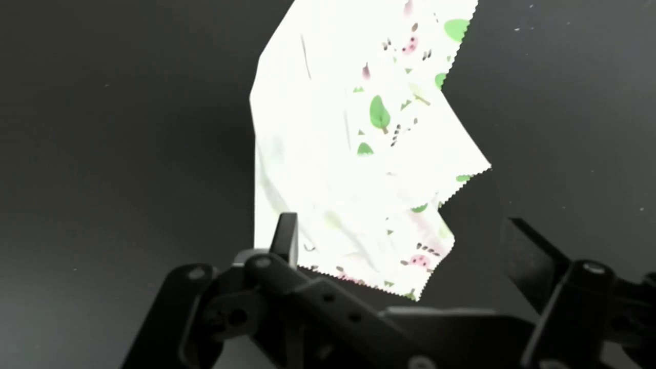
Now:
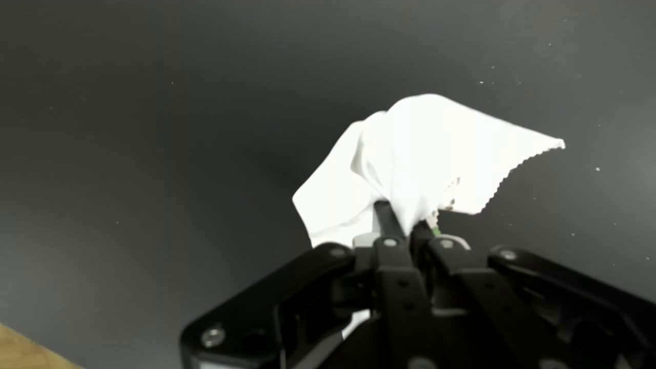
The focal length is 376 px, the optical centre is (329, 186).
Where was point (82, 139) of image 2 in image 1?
[6, 175]
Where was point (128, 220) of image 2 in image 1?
[89, 264]
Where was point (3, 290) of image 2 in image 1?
out of view
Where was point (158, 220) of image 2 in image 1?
[125, 260]
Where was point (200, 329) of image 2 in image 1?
on the gripper
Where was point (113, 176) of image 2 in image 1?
[57, 215]
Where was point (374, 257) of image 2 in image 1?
on the gripper
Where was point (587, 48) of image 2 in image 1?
out of view
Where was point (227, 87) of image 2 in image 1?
[179, 82]
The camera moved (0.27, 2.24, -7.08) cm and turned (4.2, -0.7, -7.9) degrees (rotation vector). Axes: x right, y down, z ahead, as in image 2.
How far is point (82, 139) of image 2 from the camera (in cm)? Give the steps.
In image 1: (6, 175)
Lens distortion: small
Corrected for the turn = (6, 175) rotated by (-4.2, 0.7, 7.9) degrees = (18, 159)
Shift in x = 18 - 82 = -64 px
Pixels from centre = 18 - 329 = -311 px
Depth = (focal length * move right - pixels from centre * move ahead) / shift = (376 * 0.27 - (-311) * (-7.08)) / (-64) = (101.52 - 2201.88) / (-64) = -2100.36 / (-64) = 32.8 cm
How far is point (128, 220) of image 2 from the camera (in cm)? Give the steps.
In image 1: (89, 264)
Lens distortion: small
Corrected for the turn = (89, 264) rotated by (-4.2, 0.7, 7.9) degrees = (82, 258)
Shift in x = 82 - 128 = -46 px
Pixels from centre = 82 - 329 = -247 px
Depth = (focal length * move right - pixels from centre * move ahead) / shift = (376 * 0.27 - (-247) * (-7.08)) / (-46) = (101.52 - 1748.76) / (-46) = -1647.24 / (-46) = 35.8 cm
